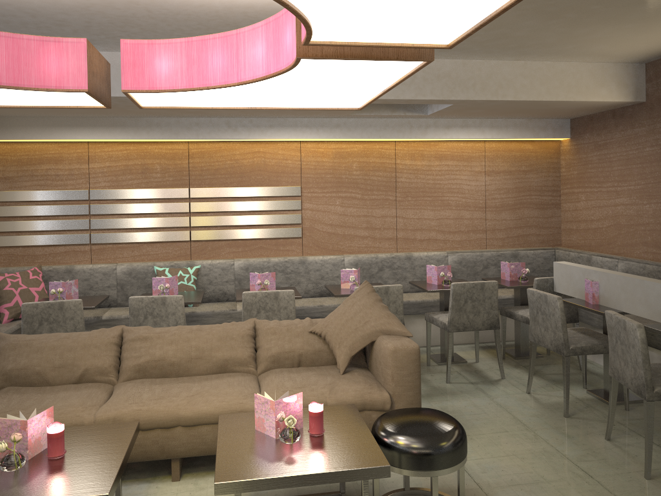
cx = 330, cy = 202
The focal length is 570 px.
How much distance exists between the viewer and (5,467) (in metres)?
2.15

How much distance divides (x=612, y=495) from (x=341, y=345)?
1.52 m

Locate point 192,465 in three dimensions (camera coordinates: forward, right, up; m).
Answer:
(3.07, -0.75, -1.41)

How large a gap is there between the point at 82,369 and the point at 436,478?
2.04 metres

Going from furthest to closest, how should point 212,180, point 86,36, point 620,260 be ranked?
1. point 212,180
2. point 620,260
3. point 86,36

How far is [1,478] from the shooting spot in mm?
2116

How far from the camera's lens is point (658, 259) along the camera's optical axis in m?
4.72

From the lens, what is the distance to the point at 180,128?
5.24m

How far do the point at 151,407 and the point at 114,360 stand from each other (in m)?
0.57

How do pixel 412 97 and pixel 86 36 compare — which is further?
pixel 412 97

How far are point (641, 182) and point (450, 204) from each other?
1.75 meters

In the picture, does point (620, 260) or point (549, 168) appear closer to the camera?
point (620, 260)

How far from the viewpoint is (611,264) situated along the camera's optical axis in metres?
5.03

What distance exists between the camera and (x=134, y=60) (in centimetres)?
243

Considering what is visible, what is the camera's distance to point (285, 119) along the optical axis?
541 centimetres

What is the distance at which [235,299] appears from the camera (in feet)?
17.6

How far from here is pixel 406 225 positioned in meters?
5.81

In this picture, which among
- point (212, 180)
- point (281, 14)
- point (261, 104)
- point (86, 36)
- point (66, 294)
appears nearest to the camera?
point (281, 14)

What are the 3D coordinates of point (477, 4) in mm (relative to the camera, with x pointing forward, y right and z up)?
(1410, 364, 491)

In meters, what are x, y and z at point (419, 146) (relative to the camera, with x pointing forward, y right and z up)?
(5.83, 0.91, 0.58)

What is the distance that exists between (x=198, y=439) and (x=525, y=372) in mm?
2770

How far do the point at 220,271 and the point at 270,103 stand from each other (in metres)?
2.81

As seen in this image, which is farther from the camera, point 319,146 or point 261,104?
point 319,146
